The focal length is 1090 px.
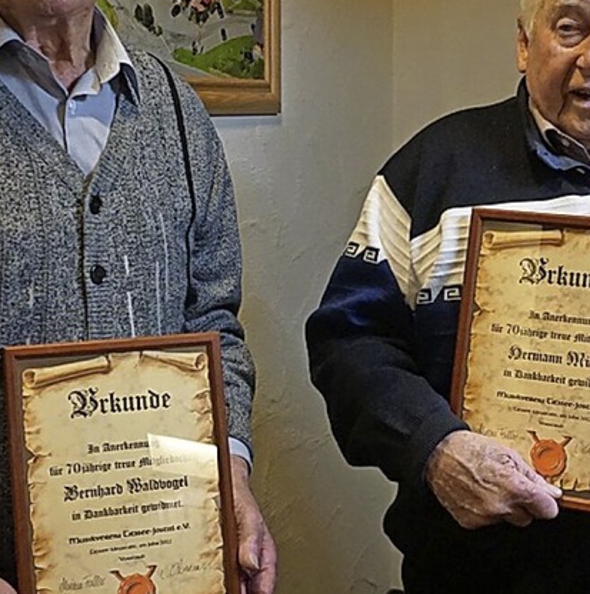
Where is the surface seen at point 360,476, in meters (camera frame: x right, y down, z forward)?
(0.16, 0.43, 2.67)

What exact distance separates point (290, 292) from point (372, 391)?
0.91 meters

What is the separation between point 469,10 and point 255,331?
1.03 m

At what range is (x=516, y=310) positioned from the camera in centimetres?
127

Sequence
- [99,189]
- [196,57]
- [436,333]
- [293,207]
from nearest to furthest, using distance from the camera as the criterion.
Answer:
[99,189] → [436,333] → [196,57] → [293,207]

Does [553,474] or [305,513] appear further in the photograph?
[305,513]

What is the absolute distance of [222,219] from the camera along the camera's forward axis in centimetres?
136

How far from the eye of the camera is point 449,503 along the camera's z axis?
128 cm

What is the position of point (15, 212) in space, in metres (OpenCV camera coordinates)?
(-0.29, -0.09, 1.11)

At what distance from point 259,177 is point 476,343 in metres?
0.91

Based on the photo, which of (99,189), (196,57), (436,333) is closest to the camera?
(99,189)

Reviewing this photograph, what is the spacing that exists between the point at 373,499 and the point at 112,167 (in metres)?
1.73

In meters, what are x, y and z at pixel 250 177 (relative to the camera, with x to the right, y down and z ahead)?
(-0.09, -0.23, 2.07)

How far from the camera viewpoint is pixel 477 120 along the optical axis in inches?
58.5

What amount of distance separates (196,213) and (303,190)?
1.02 m

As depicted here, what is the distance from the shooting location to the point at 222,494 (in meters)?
1.16

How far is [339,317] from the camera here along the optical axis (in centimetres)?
146

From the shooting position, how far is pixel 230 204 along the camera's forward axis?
4.55 feet

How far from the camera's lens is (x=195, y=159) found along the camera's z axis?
130cm

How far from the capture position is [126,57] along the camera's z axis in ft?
4.07

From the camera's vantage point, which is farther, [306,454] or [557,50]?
[306,454]

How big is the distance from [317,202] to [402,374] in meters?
1.04

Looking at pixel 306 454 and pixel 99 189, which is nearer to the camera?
pixel 99 189
